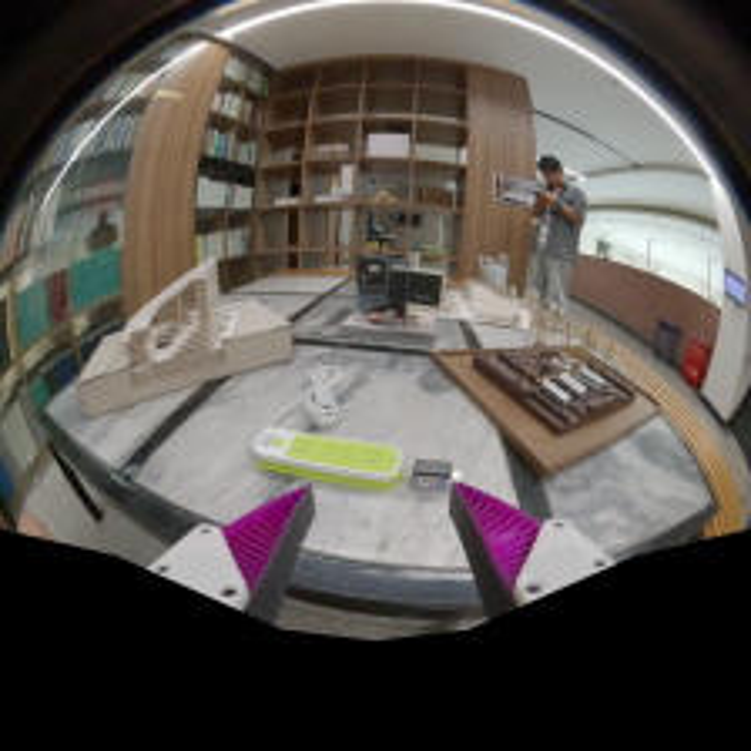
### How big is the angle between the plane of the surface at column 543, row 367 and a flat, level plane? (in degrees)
About 1°

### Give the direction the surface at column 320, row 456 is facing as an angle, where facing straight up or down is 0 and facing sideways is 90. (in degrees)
About 1°

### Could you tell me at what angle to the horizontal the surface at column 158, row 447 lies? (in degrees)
About 0°

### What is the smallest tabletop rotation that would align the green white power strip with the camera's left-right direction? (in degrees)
About 8°

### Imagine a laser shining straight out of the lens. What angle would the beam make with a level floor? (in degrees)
About 28°

